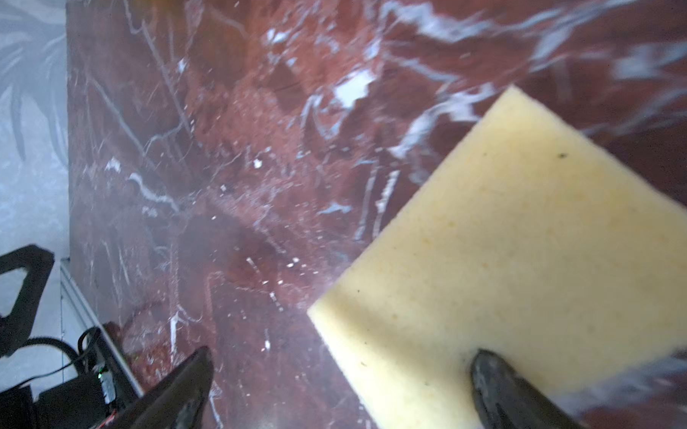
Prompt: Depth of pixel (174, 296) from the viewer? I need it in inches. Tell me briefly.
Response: The camera sees pixel (174, 296) at a depth of 9.6 inches.

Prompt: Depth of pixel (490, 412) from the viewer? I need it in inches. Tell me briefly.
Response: The camera sees pixel (490, 412) at a depth of 3.3 inches.

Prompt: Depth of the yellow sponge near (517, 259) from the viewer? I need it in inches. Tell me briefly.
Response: The camera sees the yellow sponge near (517, 259) at a depth of 3.3 inches.

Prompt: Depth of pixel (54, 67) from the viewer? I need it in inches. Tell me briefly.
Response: The camera sees pixel (54, 67) at a depth of 16.8 inches.

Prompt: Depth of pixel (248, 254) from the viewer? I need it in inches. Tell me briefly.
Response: The camera sees pixel (248, 254) at a depth of 7.0 inches.

